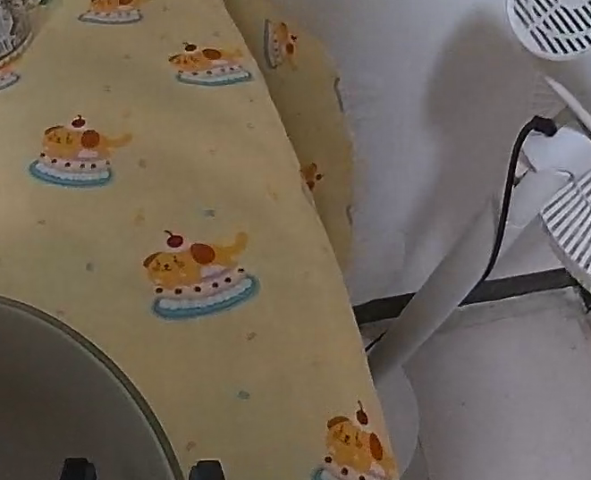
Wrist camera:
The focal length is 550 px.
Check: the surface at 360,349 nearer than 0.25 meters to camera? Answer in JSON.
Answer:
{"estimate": true}
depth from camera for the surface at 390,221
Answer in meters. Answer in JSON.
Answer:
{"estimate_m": 0.680}
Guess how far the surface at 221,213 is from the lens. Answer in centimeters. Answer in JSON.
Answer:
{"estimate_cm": 20.8}
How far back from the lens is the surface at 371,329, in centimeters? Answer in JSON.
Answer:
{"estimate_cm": 92.4}
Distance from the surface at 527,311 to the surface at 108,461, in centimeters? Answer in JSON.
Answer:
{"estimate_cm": 109.7}
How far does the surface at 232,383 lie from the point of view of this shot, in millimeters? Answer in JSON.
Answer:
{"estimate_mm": 174}
